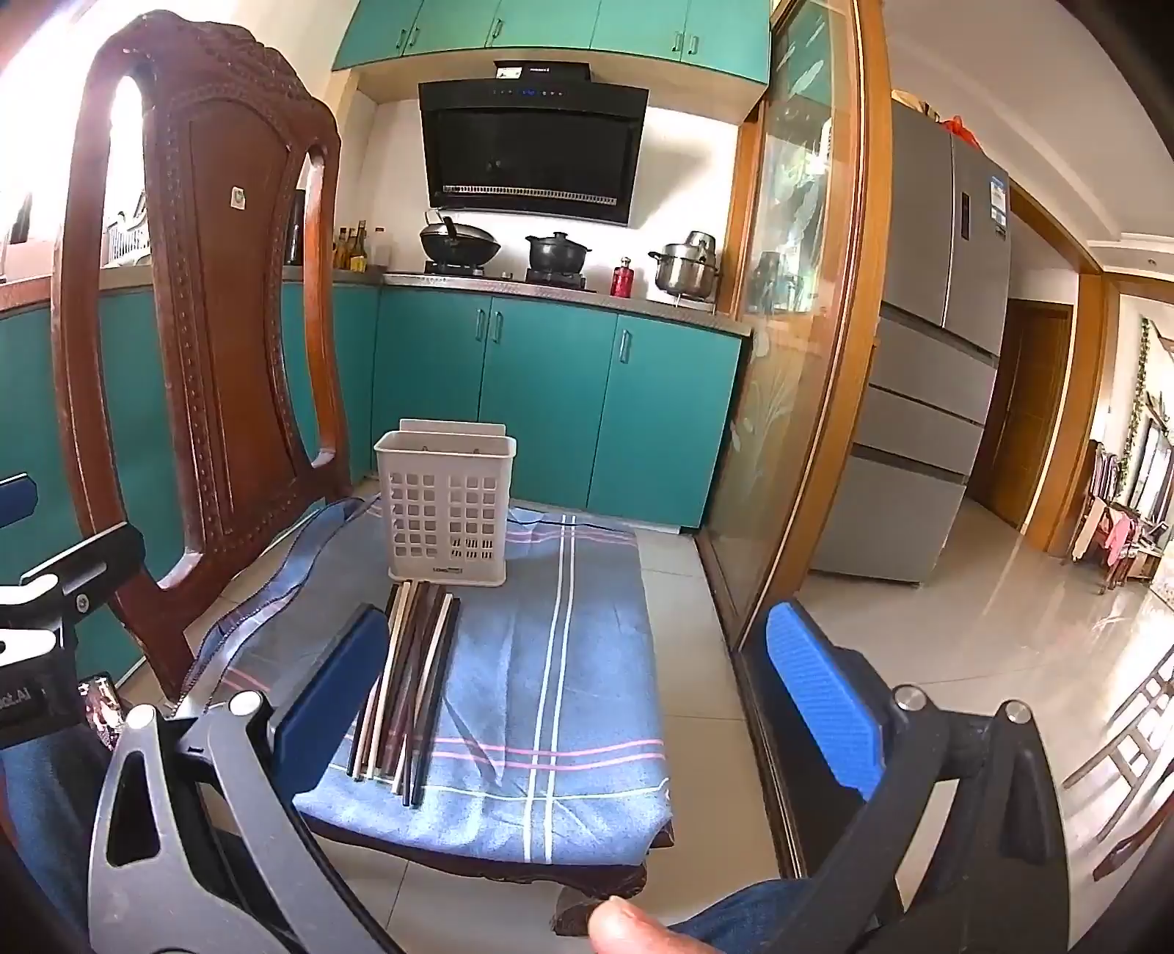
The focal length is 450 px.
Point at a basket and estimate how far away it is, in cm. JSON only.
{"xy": [442, 472], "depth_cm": 43.0}
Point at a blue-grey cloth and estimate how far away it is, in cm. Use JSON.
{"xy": [548, 766], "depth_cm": 26.9}
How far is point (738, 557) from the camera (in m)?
1.208
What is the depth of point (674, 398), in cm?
145.9
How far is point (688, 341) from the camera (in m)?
1.390
